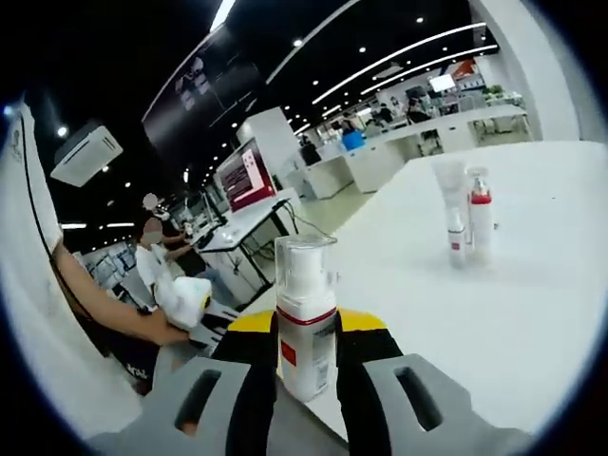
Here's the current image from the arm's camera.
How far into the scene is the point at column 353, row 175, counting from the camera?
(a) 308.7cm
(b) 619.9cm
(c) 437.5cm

a

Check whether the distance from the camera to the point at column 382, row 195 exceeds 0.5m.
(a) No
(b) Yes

b

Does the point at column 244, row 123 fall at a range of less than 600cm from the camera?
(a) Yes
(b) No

a

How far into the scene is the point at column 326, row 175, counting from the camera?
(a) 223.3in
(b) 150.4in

b

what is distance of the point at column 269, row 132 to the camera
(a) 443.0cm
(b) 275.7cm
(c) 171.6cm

a

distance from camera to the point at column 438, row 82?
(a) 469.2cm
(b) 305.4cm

b

